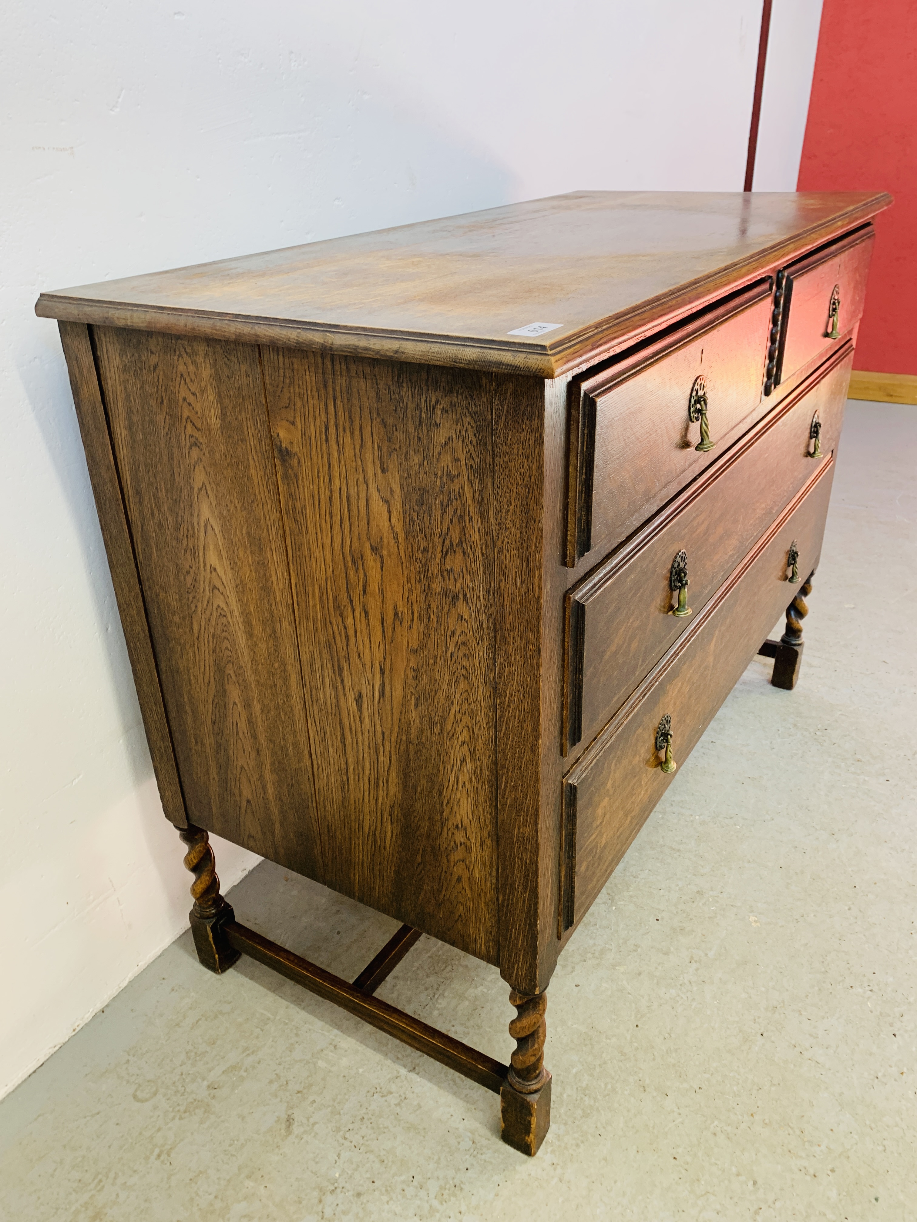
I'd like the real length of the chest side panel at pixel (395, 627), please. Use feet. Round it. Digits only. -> 2
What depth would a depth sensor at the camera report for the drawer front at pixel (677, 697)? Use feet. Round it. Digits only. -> 5
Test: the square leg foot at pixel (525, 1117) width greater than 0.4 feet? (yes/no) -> no
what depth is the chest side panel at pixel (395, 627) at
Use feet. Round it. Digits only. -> 4
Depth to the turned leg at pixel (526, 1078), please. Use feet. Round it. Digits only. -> 4
